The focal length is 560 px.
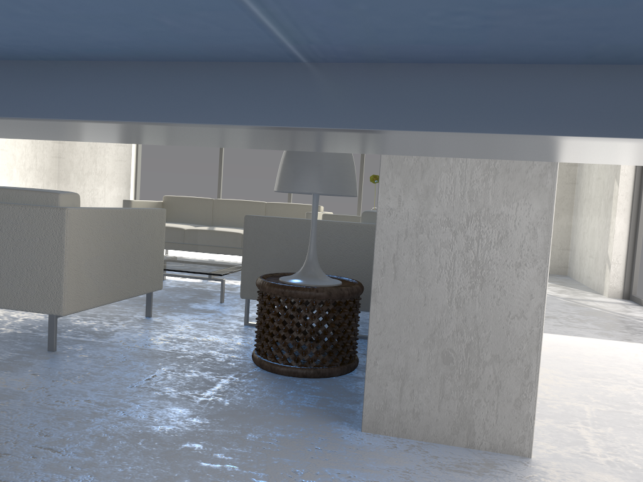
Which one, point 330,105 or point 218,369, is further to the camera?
point 218,369

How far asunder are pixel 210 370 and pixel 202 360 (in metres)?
0.14

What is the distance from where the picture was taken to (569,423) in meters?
1.85

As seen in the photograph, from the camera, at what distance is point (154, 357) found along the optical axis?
2294 millimetres

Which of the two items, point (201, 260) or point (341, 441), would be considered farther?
point (201, 260)

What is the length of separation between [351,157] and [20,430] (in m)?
1.47

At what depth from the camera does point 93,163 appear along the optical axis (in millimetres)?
8005

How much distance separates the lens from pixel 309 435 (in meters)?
1.62

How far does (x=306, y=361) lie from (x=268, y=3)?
2.02 m

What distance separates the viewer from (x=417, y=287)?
1.61 meters

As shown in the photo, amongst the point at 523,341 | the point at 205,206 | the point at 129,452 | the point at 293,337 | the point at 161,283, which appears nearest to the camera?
the point at 129,452

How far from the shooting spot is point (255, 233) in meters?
2.88

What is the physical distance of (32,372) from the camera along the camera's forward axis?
201cm

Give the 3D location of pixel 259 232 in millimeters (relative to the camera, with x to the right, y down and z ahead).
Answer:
(-319, -44, 2873)

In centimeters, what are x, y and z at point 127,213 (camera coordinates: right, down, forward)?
(-92, -13, 262)

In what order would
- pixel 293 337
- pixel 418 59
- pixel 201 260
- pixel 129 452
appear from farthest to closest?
1. pixel 201 260
2. pixel 293 337
3. pixel 129 452
4. pixel 418 59

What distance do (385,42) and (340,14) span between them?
1.7 inches

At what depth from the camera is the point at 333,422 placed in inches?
68.3

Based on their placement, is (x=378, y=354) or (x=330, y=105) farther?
(x=378, y=354)

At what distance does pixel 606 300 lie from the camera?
479 cm

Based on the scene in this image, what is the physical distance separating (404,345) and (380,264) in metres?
0.25

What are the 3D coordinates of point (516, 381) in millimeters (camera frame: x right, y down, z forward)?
(547, 394, 1563)

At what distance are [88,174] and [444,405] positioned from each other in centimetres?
756
